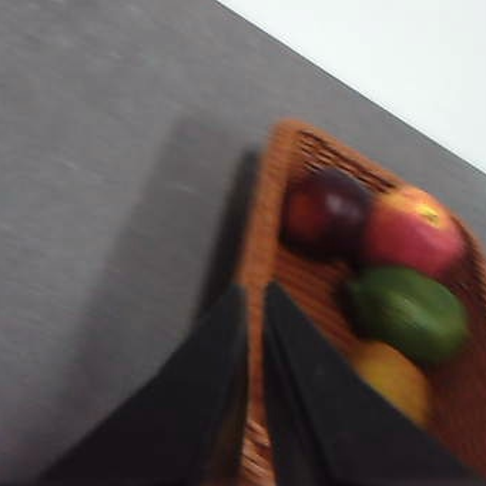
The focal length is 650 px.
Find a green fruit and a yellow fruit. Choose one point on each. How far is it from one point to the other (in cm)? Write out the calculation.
Green fruit: at (408, 311), depth ≈ 40.3 cm
Yellow fruit: at (379, 364), depth ≈ 34.5 cm
Gap across the image ≈ 3.2 cm
Depth gap = 40.3 - 34.5 = 5.8 cm
Straight-line distance = √(gap across the image² + depth gap²) = √(3.2² + 5.8²) = 6.6 cm
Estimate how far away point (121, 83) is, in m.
0.512
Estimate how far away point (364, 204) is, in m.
0.440
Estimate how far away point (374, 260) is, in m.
0.453
